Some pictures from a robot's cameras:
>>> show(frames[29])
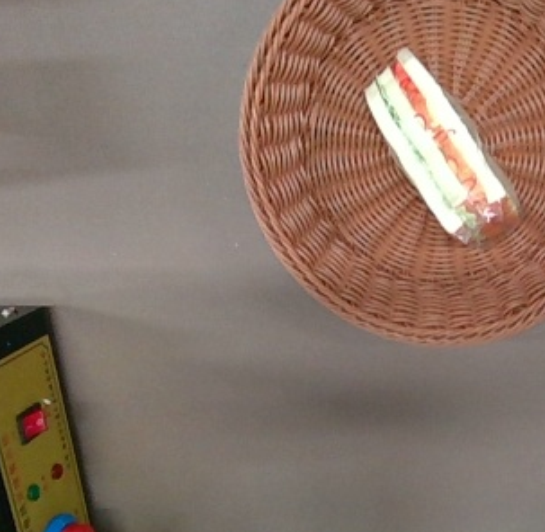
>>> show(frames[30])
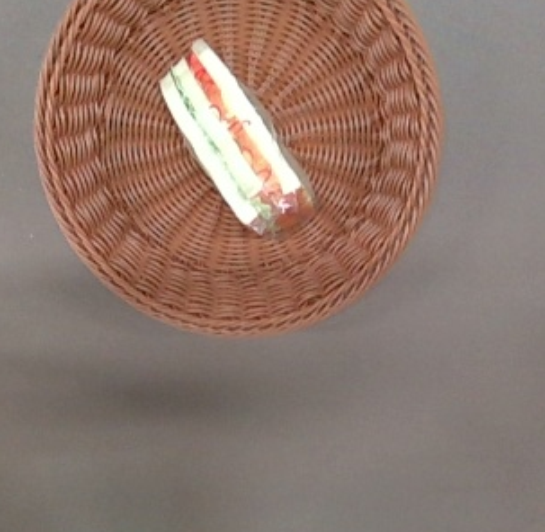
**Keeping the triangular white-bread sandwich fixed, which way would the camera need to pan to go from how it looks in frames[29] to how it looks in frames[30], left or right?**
right

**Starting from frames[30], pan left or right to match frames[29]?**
left

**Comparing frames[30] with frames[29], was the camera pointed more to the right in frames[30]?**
yes

